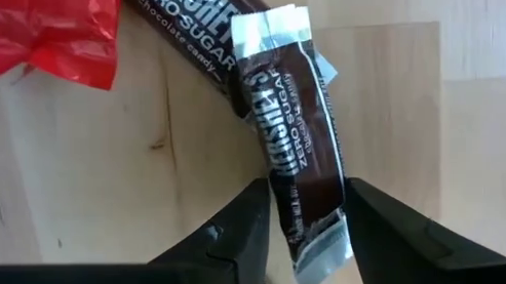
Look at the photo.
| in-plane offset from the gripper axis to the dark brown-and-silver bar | Left 0.009 m, up 0.022 m |
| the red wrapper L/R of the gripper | Left |
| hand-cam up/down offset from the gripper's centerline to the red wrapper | Up 0.057 m |
